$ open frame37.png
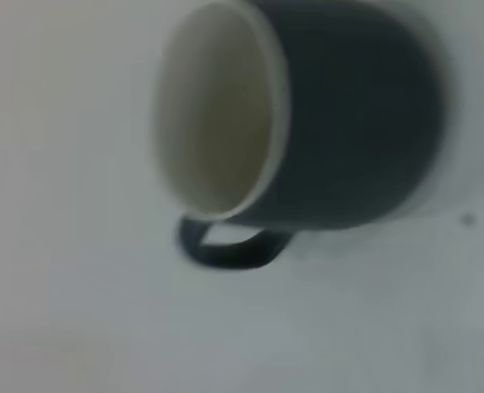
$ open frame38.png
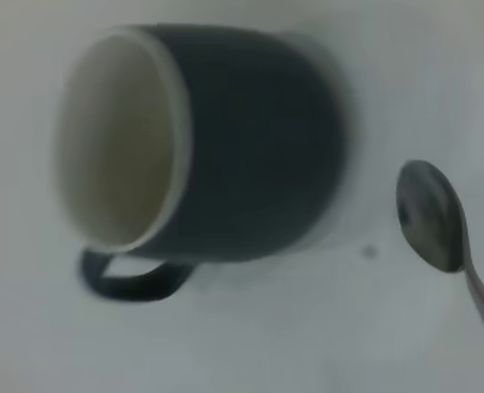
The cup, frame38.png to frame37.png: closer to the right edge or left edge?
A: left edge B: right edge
B
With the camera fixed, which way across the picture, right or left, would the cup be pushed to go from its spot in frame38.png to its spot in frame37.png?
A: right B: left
A
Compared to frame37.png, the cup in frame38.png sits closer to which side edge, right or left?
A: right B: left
B
